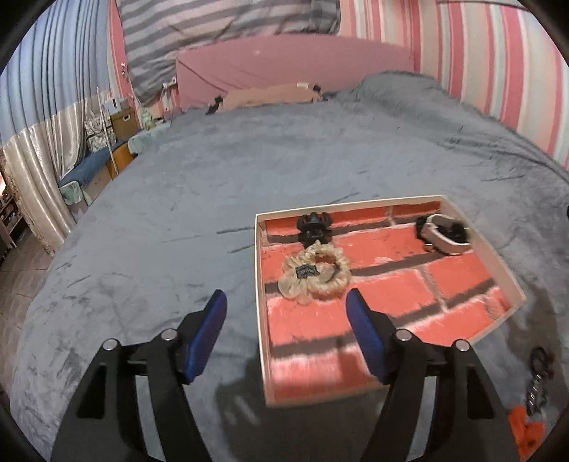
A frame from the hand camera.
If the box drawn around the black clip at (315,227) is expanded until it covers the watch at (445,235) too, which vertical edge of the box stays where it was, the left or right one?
left
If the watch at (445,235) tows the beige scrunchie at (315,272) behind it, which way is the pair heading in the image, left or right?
right
